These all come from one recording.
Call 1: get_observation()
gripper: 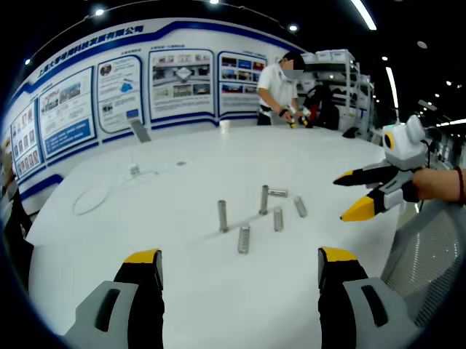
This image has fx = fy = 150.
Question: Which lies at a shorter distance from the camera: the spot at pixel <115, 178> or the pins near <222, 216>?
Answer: The pins near <222, 216> sits closer.

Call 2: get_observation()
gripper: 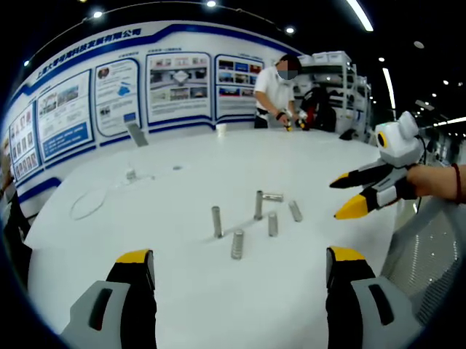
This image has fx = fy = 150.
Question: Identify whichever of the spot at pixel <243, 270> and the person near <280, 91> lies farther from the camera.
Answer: My answer is the person near <280, 91>.

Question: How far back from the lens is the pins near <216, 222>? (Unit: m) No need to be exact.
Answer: The camera is 0.2 metres from the pins near <216, 222>.

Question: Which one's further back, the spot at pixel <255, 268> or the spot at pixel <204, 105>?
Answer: My answer is the spot at pixel <204, 105>.

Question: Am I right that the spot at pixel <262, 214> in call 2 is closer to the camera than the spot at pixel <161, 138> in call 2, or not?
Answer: Yes

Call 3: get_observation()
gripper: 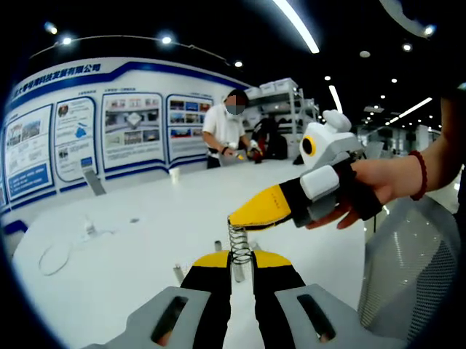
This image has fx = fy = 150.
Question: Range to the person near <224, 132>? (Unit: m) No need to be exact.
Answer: Roughly 1.5 metres.

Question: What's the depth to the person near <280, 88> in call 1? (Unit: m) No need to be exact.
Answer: 1.3 metres.

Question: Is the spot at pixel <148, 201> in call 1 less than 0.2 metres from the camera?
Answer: No

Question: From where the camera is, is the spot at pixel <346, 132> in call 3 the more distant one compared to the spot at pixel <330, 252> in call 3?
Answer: No

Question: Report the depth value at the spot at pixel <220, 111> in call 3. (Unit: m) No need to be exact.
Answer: 1.5 metres.

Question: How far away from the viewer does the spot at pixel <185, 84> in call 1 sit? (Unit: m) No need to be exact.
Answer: Around 1.8 metres.

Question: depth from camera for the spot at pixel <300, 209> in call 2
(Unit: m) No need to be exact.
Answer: Somewhere near 0.3 metres.

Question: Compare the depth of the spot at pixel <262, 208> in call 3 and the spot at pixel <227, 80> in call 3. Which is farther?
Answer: The spot at pixel <227, 80> in call 3 is more distant.

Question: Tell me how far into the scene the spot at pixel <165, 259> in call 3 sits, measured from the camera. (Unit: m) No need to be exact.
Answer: 0.3 metres, roughly.

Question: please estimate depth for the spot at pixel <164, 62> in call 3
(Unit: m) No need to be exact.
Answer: Close to 1.8 metres.

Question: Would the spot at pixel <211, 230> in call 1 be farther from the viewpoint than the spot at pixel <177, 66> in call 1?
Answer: No

